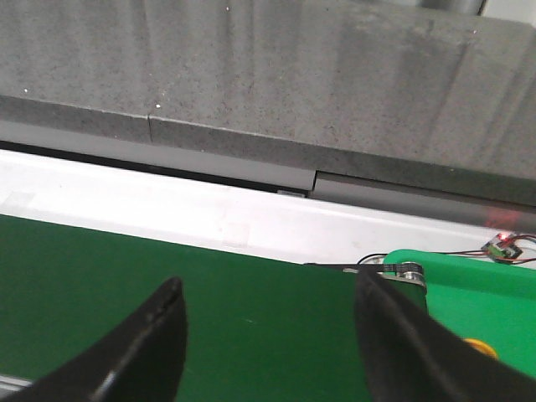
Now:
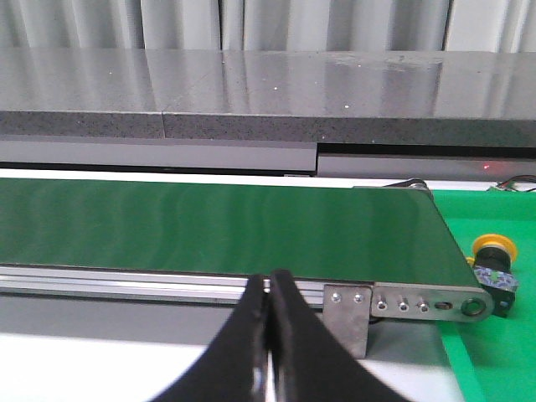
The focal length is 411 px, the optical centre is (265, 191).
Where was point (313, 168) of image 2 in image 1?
[310, 188]
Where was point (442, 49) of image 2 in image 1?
[479, 13]
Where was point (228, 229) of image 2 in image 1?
[204, 334]
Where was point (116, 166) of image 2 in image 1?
[98, 157]
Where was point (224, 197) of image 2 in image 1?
[205, 272]
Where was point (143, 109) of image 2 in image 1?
[129, 102]
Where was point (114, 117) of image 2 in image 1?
[94, 114]
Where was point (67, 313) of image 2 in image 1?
hidden
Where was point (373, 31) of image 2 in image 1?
out of view
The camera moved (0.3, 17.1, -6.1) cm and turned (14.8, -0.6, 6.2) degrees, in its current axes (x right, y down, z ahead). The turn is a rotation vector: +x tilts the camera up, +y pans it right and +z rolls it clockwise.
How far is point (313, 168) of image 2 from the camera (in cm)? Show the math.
Same point in image 1: (310, 188)
Lens distortion: small
Corrected for the turn = (310, 188) rotated by (-14.8, 0.6, -6.2) degrees = (321, 291)
Parallax in y = 291 − 168 = 123 px
Pixels from centre = 291 − 191 = 100 px
Depth = (focal length × move down − pixels from centre × move ahead) / parallax = (411 × 17.1 − 100 × (-6.1)) / 123 = (7028.1 − (-610)) / 123 = 7638.1 / 123 = 62.1 cm
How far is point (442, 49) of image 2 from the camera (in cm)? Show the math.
Same point in image 1: (479, 13)
Lens distortion: small
Corrected for the turn = (479, 13) rotated by (-14.8, 0.6, -6.2) degrees = (454, 108)
Parallax in y = 108 − 49 = 59 px
Pixels from centre = 108 − 191 = -83 px
Depth = (focal length × move down − pixels from centre × move ahead) / parallax = (411 × 17.1 − (-83) × (-6.1)) / 59 = (7028.1 − 506.3) / 59 = 6521.8 / 59 = 110.5 cm
